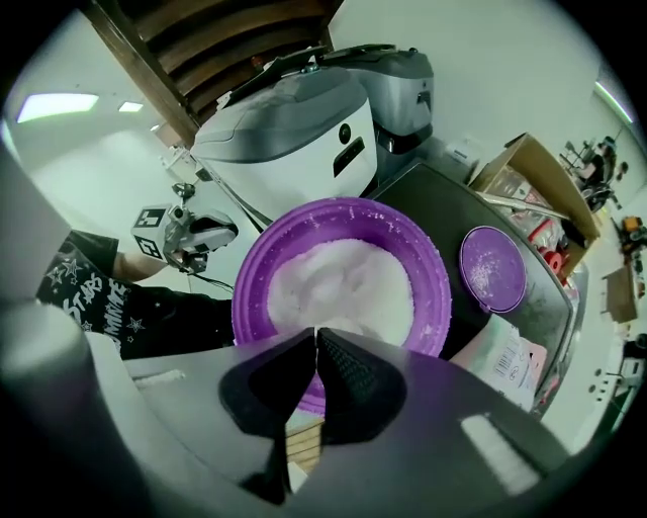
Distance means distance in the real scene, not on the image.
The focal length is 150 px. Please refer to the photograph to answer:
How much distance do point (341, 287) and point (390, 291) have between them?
2.05 inches

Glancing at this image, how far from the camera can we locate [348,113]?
30.3 centimetres

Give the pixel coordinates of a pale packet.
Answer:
(506, 360)

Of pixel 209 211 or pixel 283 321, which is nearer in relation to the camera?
pixel 283 321

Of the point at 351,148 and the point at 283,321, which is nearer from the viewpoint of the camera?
the point at 283,321

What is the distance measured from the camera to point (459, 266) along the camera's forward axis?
0.697 feet

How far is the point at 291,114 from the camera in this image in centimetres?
23.7

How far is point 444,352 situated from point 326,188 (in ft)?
1.468

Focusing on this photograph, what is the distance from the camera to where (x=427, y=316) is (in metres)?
0.099

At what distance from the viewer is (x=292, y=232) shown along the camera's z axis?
0.155 metres

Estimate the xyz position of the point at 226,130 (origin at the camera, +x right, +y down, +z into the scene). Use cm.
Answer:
(-20.9, -27.7, 25.0)

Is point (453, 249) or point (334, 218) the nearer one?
point (334, 218)

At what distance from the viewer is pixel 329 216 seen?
149mm

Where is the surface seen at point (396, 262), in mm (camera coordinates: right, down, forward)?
(79, 8, 149)

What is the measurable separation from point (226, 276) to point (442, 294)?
1.814 m

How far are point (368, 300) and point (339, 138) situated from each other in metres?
0.389

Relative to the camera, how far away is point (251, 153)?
0.875ft

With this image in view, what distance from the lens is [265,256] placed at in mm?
148
